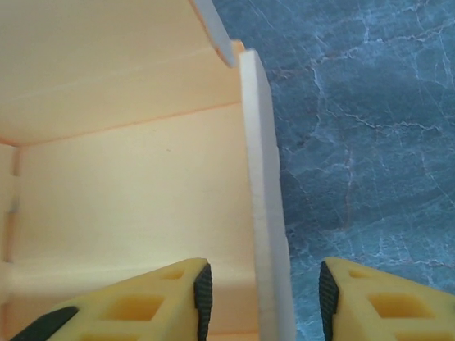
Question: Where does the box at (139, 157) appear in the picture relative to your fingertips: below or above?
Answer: above

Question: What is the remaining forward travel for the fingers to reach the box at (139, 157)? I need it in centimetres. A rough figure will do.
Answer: 8cm

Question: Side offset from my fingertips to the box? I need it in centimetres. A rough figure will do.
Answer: left: 6cm

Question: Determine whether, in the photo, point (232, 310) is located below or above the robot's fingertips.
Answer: below

